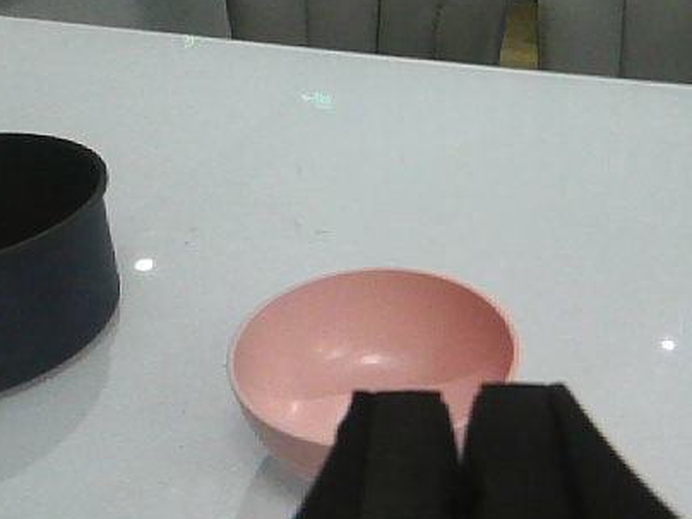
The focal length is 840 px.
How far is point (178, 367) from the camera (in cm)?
46.8
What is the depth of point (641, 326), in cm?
50.0
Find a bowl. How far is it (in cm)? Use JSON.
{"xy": [370, 329], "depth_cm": 44.7}
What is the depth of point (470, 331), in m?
0.435
